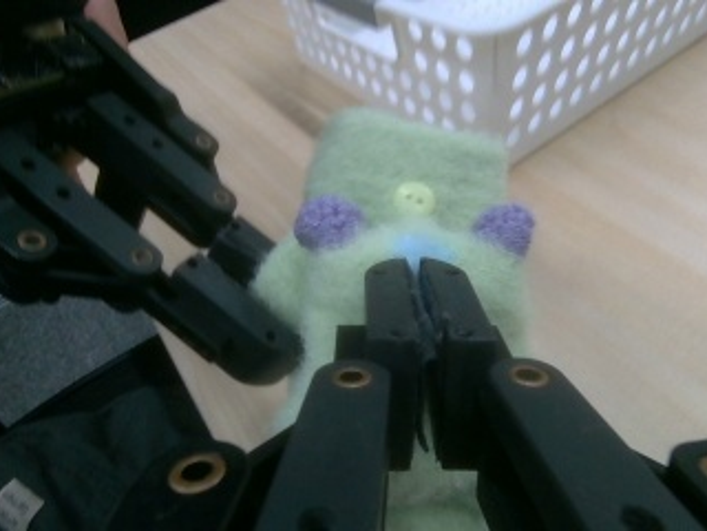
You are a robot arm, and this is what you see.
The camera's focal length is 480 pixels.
[request] How much distance separates the camera from the surface at column 557, row 51?
(1) 20.4 cm (2) 87.8 cm (3) 42.4 cm
[reply] (1)
[request] Depth of the surface at column 166, row 372 from the viewer?
(1) 39.9 cm (2) 78.8 cm
[reply] (1)
[request] How much distance separates the camera from the small yellow button at pixel column 412, row 198?
(1) 7.9 cm (2) 27.8 cm (3) 18.3 cm (4) 12.0 cm
[reply] (4)
[request] For this image, determine the depth of the surface at column 228, row 63.
(1) 98.9 cm (2) 37.7 cm (3) 160.1 cm (4) 61.1 cm
[reply] (2)
[request] Could you estimate how far the surface at column 281, row 158 is from the camera?
(1) 28.7 cm (2) 4.2 cm (3) 15.1 cm (4) 7.9 cm
[reply] (1)
[request] depth of the surface at column 235, row 125
(1) 56.8 cm (2) 32.0 cm (3) 18.0 cm (4) 10.1 cm
[reply] (2)
[request] What's the range from the camera to the surface at column 526, row 51?
(1) 19.2 cm (2) 40.9 cm (3) 4.3 cm (4) 9.0 cm
[reply] (1)
[request] Straight-line distance, the small yellow button at pixel column 412, row 198 to the surface at column 235, row 125?
(1) 36.0 cm (2) 15.1 cm (3) 23.4 cm
[reply] (3)
